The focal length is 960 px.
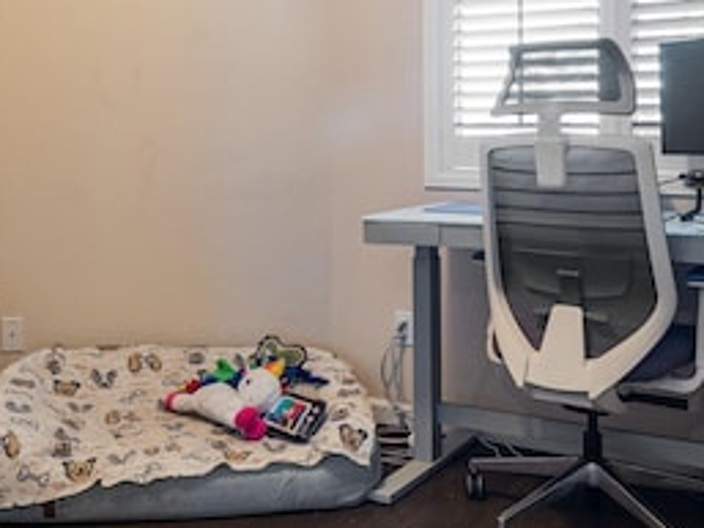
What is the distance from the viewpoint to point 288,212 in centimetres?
363

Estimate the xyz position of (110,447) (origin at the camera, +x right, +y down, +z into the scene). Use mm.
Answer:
(-710, 530, 2868)

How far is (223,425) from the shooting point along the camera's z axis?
10.0 feet

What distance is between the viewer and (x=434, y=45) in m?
3.35

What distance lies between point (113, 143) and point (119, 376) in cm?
84

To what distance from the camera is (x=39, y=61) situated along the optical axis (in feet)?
11.0

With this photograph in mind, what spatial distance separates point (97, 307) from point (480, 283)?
1395 millimetres

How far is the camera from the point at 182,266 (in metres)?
3.58

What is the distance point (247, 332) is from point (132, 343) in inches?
16.8

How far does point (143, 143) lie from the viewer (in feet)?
11.5

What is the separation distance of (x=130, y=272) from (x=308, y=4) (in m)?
1.21

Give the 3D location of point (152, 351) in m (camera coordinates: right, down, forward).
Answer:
(-0.72, 0.30, 3.44)

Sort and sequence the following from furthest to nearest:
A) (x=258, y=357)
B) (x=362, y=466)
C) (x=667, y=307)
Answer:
1. (x=258, y=357)
2. (x=362, y=466)
3. (x=667, y=307)

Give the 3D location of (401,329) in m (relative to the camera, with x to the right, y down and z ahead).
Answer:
(0.18, 0.23, 3.54)

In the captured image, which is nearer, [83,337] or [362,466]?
[362,466]

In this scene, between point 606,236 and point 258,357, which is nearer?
point 606,236

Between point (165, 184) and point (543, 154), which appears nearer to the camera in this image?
point (543, 154)

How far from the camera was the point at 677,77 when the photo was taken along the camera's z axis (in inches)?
109

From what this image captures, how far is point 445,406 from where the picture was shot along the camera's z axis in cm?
311

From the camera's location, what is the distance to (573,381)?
2.40m

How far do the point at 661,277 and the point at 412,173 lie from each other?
133 cm

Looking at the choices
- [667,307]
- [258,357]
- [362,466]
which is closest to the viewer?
[667,307]

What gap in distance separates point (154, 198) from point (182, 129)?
27 centimetres
